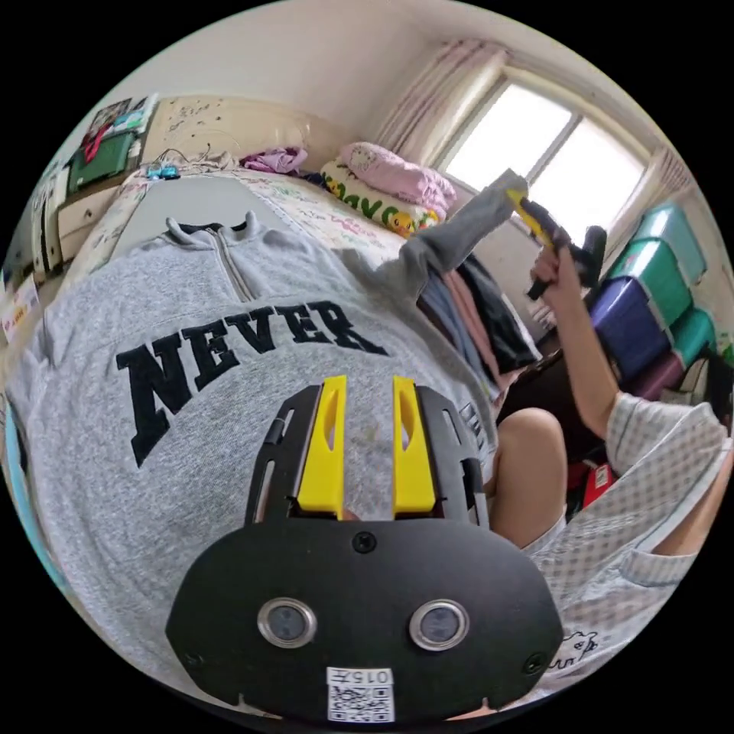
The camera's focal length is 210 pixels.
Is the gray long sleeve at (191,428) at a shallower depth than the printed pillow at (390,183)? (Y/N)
Y.
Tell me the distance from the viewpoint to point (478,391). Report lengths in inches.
17.0 in.
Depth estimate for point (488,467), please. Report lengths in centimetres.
35.2 cm.
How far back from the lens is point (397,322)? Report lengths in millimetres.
464 mm.
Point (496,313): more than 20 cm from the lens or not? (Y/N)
Y.
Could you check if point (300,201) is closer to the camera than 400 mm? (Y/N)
N.
